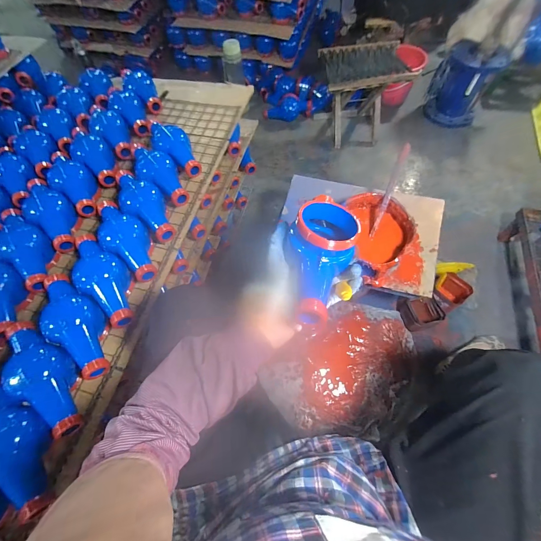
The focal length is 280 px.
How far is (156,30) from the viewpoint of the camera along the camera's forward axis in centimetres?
137.5

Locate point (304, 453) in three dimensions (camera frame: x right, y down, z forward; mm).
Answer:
(52, 282, 427)

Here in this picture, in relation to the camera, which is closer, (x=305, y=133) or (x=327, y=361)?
(x=327, y=361)

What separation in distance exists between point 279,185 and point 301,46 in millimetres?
822

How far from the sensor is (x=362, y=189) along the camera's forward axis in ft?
2.293

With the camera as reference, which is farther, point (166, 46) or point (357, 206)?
point (166, 46)

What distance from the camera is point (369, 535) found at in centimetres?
22.1

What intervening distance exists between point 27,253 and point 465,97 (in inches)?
58.40

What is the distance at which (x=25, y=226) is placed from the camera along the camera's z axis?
1.882ft

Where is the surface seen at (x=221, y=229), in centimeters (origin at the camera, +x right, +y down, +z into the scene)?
(-14.6, -12.2, 82.8)

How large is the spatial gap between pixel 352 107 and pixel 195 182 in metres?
0.926

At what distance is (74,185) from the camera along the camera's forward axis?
2.039 feet

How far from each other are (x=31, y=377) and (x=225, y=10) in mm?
1538

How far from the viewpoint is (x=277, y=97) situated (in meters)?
1.223

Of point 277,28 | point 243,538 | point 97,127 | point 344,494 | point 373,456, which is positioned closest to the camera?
point 243,538

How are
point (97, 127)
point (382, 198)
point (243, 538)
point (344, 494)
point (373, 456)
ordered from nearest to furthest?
point (243, 538) < point (344, 494) < point (373, 456) < point (382, 198) < point (97, 127)

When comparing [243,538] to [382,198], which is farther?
[382,198]

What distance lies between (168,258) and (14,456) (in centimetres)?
39.3

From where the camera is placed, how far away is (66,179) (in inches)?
24.16

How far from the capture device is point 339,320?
2.631 feet

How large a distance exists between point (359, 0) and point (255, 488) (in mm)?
1866

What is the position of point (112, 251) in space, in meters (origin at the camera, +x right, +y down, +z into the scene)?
(-0.318, -0.038, 0.557)

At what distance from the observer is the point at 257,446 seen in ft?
1.610
